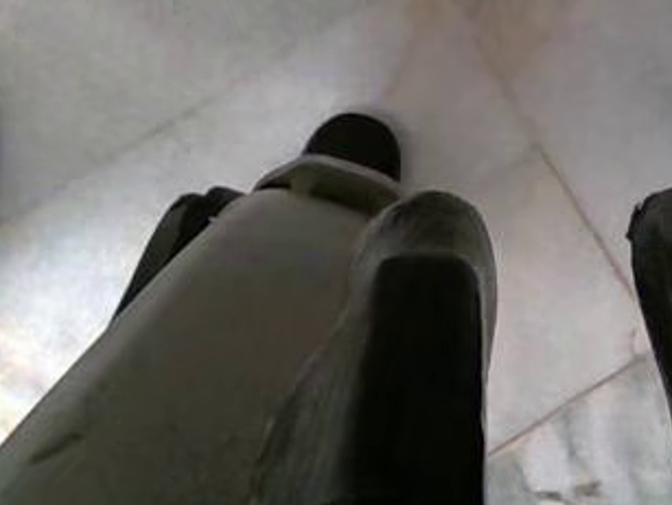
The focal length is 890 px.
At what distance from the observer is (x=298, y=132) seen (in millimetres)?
624

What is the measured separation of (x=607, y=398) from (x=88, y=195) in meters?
0.398

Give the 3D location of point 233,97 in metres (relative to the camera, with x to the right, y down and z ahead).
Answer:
(-0.072, -0.110, 0.622)

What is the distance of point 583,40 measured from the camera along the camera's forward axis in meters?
0.594

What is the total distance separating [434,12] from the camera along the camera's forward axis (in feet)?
1.961

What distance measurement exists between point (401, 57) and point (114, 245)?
0.786 feet

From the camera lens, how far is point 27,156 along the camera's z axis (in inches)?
24.72

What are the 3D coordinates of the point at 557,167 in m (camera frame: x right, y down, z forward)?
(0.158, -0.060, 0.615)

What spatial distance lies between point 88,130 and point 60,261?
9.4 centimetres

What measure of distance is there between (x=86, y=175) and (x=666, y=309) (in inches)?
22.87

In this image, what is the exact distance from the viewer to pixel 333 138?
0.609m

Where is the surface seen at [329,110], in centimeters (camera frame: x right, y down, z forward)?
(-0.5, -10.1, 61.9)

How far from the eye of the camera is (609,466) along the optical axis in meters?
0.655

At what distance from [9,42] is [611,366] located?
1.586 ft

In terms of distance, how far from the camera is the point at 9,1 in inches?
24.21

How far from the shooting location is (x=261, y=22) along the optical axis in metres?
0.610

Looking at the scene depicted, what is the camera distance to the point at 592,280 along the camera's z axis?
2.067 feet

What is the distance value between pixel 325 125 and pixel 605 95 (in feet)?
0.657
